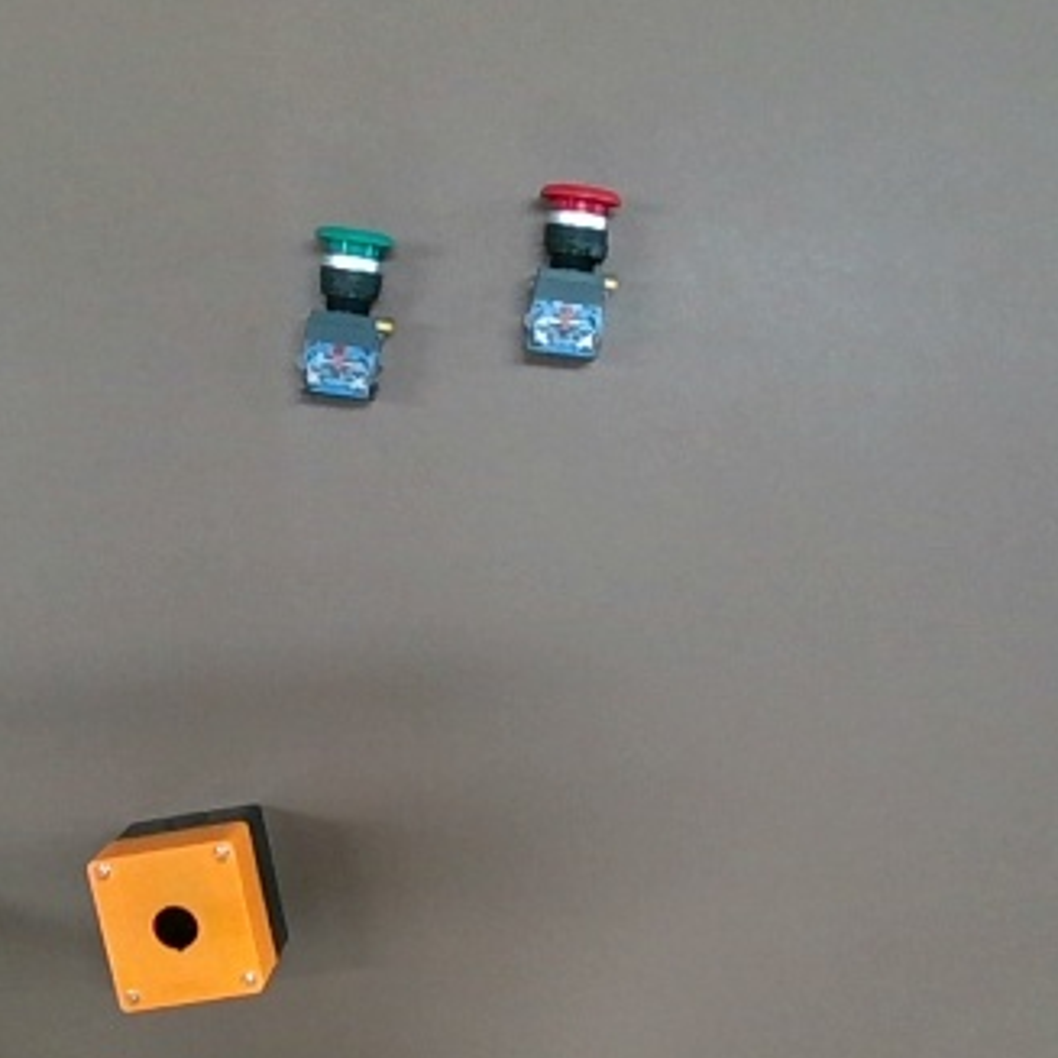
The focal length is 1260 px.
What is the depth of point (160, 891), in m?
0.601
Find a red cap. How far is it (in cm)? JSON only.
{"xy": [584, 198], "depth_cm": 58.1}
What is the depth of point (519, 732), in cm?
64.8
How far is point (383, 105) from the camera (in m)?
0.599
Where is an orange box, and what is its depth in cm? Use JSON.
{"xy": [186, 884], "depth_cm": 60.0}
